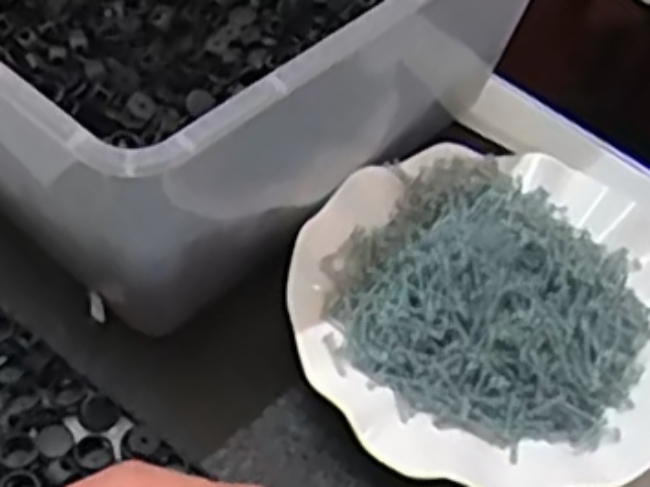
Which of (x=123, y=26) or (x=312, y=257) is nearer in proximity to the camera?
(x=312, y=257)

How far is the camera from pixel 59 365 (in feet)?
1.533

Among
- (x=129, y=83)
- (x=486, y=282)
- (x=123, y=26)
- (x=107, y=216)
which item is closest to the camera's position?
(x=107, y=216)

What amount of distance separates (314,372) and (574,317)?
113 mm

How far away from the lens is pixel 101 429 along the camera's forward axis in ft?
1.484

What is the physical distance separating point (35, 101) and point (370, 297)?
0.175m

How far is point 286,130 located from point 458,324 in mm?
119

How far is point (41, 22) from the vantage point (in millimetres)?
587

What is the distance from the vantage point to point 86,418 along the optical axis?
1.485 ft

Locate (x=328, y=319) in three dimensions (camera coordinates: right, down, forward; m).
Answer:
(0.002, 0.033, 0.466)

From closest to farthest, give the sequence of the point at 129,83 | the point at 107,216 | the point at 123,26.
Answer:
the point at 107,216 < the point at 129,83 < the point at 123,26

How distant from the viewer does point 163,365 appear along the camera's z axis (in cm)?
46.9

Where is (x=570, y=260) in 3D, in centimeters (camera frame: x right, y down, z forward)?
(10.7, 0.8, 47.4)

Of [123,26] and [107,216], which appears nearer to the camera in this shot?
[107,216]

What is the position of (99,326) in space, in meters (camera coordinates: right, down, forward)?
(-0.101, 0.037, 0.473)

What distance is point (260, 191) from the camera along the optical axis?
0.493 meters

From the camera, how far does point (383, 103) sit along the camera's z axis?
0.530m

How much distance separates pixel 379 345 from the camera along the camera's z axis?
0.459m

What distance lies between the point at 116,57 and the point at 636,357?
29.2 centimetres

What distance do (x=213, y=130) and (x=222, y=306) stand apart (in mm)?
126

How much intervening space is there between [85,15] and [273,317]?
0.243m

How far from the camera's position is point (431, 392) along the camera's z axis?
1.486 ft
